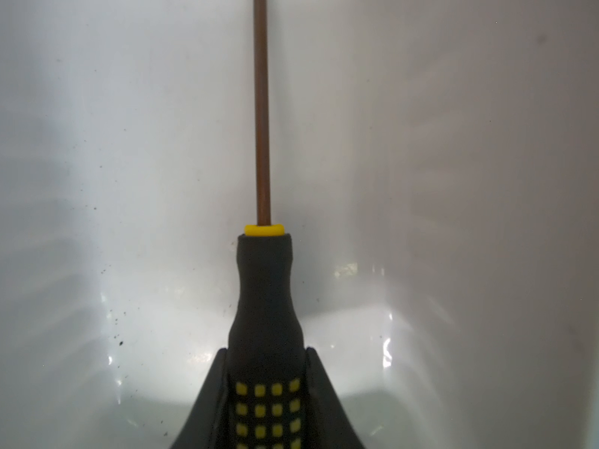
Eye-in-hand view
depth of the spot at pixel 124,34
Answer in a sentence.

I'd estimate 90 millimeters.

i need the depth for the spot at pixel 246,405
Tell me briefly.

Estimated at 66 millimeters.

Guess how far the spot at pixel 10,66 is from the lens. Answer in a sentence.

The depth is 75 millimeters.

So which is further, the spot at pixel 167,407 or the spot at pixel 233,405? Answer in a sentence.

That would be the spot at pixel 167,407.

What distance separates the spot at pixel 113,277 from the camera? Answer in a sentence.

The depth is 106 millimeters.

I want to know how far the spot at pixel 205,145 is from the camera. Tell me briefly.

Approximately 100 millimeters.

